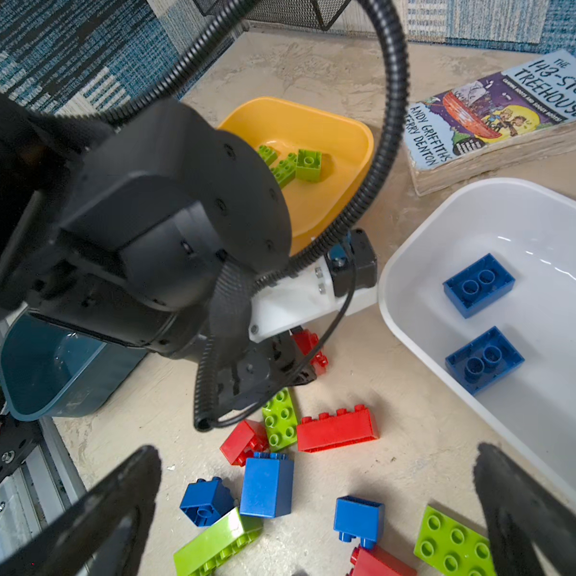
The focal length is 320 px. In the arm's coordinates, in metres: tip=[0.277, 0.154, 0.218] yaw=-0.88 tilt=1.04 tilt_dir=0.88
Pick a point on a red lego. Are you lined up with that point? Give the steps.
Red lego: at (346, 428)
Where the gripper would land, going straight down: (397, 489)
Offset right in the image ≈ -0.034 m
Offset up in the image ≈ 0.040 m
Image right, in the arm's axes = (cos(yaw), sin(yaw)) = (cos(-0.88), sin(-0.88)) = (0.637, -0.771)
Image up, in the arm's axes = (-sin(yaw), cos(yaw)) = (0.771, 0.637)
Move = offset right × image right + offset up × image up = -0.034 × (0.637, -0.771) + 0.040 × (0.771, 0.637) = (0.009, 0.052) m
Target = tip + move = (0.277, 0.154) + (0.009, 0.052) = (0.286, 0.206) m
Distance to move = √(0.009² + 0.052²) = 0.053 m
Lined up (within 0.02 m)? 0.053 ≥ 0.02, so no
